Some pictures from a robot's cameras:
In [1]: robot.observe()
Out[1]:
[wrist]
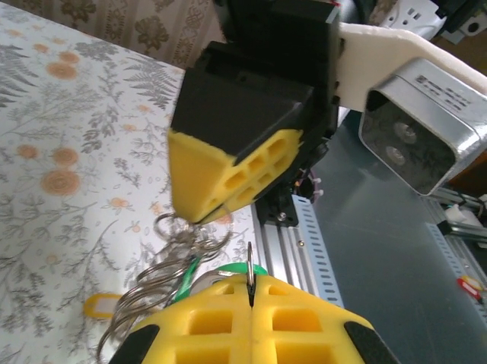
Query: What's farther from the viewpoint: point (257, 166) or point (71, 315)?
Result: point (71, 315)
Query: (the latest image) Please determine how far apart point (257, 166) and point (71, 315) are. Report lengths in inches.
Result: 10in
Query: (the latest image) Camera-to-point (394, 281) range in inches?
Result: 20in
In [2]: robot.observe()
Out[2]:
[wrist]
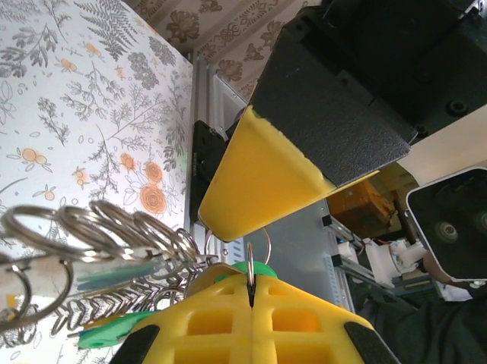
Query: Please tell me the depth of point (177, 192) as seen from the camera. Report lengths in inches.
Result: 16in
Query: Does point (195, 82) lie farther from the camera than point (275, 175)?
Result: yes
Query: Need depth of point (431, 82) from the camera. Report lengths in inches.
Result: 4in
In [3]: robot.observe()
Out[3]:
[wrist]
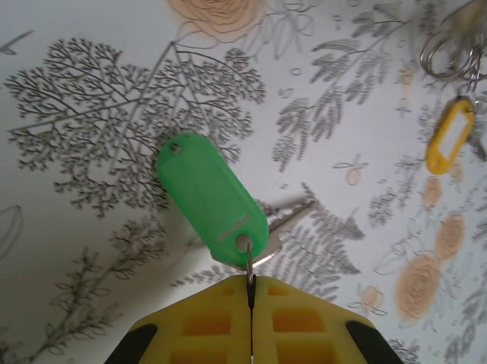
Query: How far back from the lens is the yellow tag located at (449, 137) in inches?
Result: 7in
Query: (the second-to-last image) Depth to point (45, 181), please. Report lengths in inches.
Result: 11in
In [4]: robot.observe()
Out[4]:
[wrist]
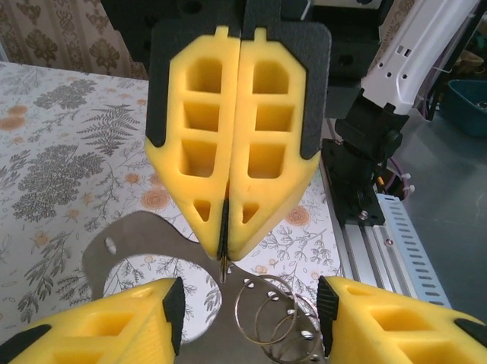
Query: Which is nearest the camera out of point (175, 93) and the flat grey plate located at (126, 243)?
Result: point (175, 93)
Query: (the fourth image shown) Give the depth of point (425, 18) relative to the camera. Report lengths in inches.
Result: 13in
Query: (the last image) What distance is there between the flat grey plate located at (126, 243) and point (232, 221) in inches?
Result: 13in
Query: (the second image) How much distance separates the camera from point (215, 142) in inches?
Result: 21in
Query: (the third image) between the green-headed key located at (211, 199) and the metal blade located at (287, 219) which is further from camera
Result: the metal blade
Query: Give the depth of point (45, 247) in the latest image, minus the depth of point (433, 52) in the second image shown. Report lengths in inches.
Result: 10in
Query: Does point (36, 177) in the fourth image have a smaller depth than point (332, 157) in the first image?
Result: yes
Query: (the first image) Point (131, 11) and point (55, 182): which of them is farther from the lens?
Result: point (131, 11)
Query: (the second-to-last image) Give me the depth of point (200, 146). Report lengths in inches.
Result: 4in
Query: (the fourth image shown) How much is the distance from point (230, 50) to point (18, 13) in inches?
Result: 31in
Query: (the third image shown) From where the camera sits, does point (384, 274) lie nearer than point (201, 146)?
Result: no
